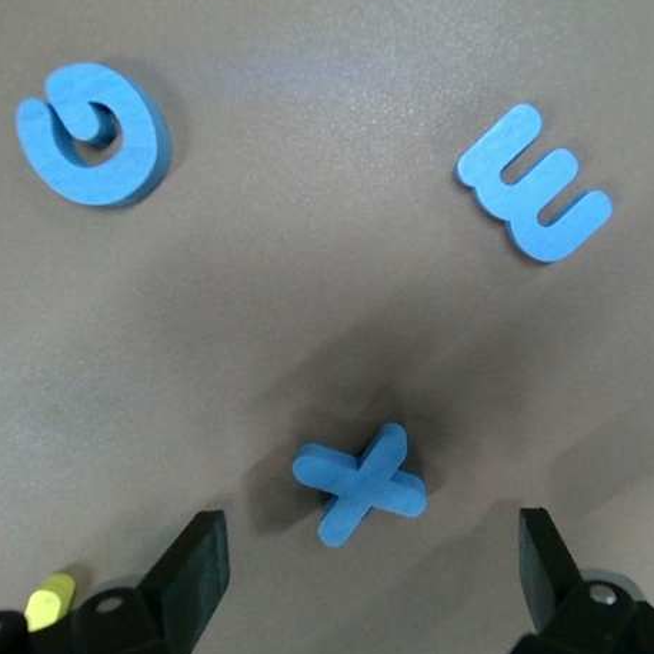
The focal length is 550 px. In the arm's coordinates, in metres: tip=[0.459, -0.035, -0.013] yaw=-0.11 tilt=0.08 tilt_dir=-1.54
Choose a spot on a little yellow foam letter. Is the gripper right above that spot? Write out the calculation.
Little yellow foam letter: at (50, 600)
Going straight down, the gripper lands at: (373, 523)
Offset right in the picture ≈ -0.090 m
Offset up in the picture ≈ -0.014 m
Picture right, in the arm's axes = (cos(yaw), sin(yaw)) = (cos(-0.11), sin(-0.11)) = (0.994, -0.110)
Picture up, in the arm's axes = (-sin(yaw), cos(yaw)) = (0.110, 0.994)
Move = offset right × picture right + offset up × picture up = -0.090 × (0.994, -0.110) + (-0.014) × (0.110, 0.994) = (-0.091, -0.004) m
Target = tip + move = (0.459, -0.035) + (-0.091, -0.004) = (0.368, -0.039) m
Length of the move = √((-0.091)² + (-0.004)²) = 0.091 m
Lined up (within 0.02 m)? 0.091 ≥ 0.02, so no
